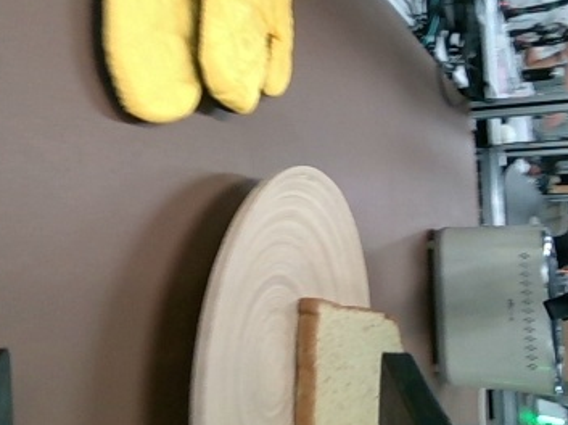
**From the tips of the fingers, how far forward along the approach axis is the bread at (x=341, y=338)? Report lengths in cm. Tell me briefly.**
Looking down the gripper's axis, the fingertips are behind the bread at (x=341, y=338) by 33.2cm.

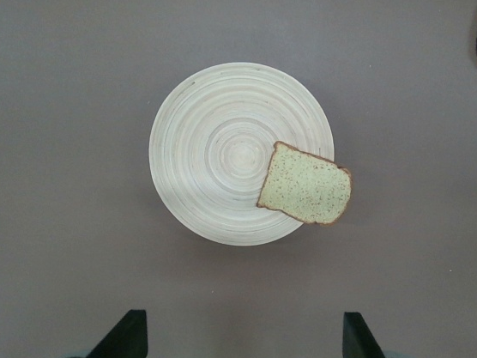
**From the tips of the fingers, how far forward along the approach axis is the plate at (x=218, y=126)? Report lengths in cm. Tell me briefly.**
Looking down the gripper's axis, the fingertips are behind the plate at (x=218, y=126) by 40.8cm.

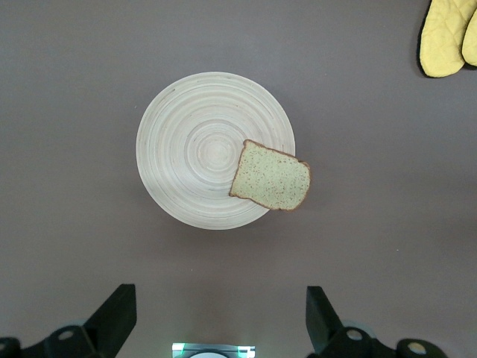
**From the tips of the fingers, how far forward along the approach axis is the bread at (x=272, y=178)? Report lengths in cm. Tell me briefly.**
Looking down the gripper's axis, the fingertips are behind the bread at (x=272, y=178) by 39.1cm.

